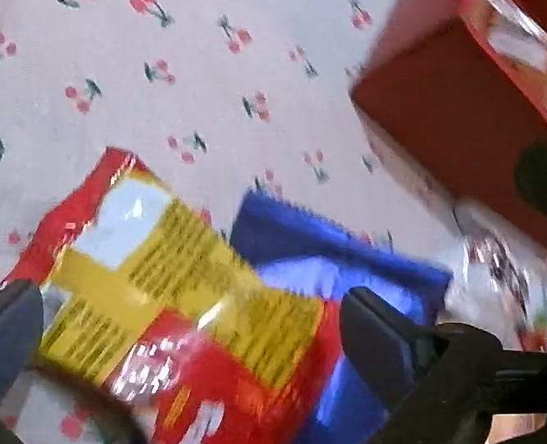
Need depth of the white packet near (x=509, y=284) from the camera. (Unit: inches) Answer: Measured from the camera, the white packet near (x=509, y=284) is 10.3 inches away.
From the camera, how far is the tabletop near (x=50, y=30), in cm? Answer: The tabletop near (x=50, y=30) is at a depth of 19.1 centimetres.
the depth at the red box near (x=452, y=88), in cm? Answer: The red box near (x=452, y=88) has a depth from the camera of 22.8 centimetres.
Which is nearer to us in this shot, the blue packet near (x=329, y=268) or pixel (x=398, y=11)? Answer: Measured from the camera, the closer of the blue packet near (x=329, y=268) and pixel (x=398, y=11) is the blue packet near (x=329, y=268).
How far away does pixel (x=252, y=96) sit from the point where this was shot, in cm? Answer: From the lens, pixel (x=252, y=96) is about 23.1 centimetres away.
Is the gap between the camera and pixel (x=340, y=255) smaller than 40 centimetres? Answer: yes
